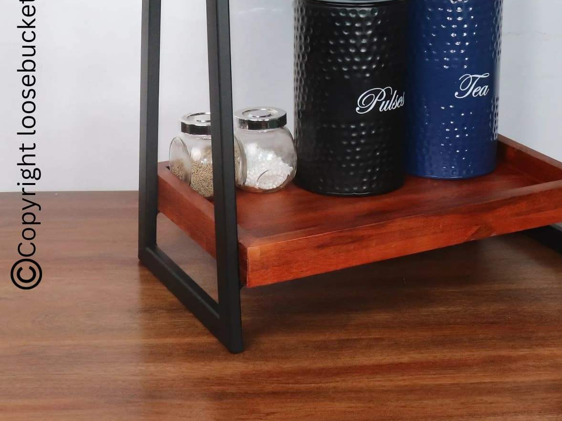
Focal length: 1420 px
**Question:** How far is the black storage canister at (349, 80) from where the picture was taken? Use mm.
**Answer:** about 1281 millimeters

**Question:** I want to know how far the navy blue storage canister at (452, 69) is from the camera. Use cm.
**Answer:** about 135 centimeters

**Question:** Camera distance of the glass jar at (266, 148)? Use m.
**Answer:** about 1.33 meters

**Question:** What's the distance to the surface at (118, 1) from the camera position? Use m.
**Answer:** about 1.48 meters

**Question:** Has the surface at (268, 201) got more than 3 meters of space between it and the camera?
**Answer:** nope

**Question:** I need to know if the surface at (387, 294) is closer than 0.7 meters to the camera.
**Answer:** nope

